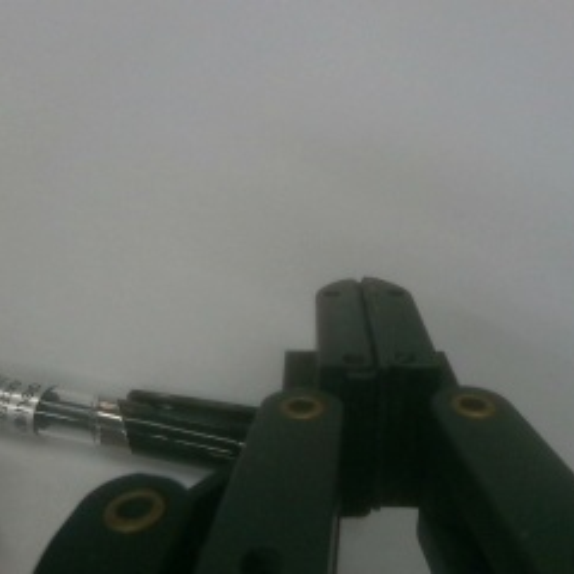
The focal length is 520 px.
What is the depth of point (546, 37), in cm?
19.2
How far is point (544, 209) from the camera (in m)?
0.156
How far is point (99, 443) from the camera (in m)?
0.122
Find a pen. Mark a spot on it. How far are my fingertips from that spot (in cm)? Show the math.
Where the fingertips would meet: pixel (353, 327), depth: about 11.2 cm
Pen: pixel (159, 424), depth: about 10.0 cm
Ahead = object depth - fingertip depth = 10.0 - 11.2 = -1.2 cm
Right of the fingertips: about -3.8 cm
Down from the fingertips: about 1.8 cm
Straight-line distance = sqrt(ahead^2 + right^2 + down^2) = sqrt((-1.2)^2 + (-3.8)^2 + 1.8^2) = 4.4 cm
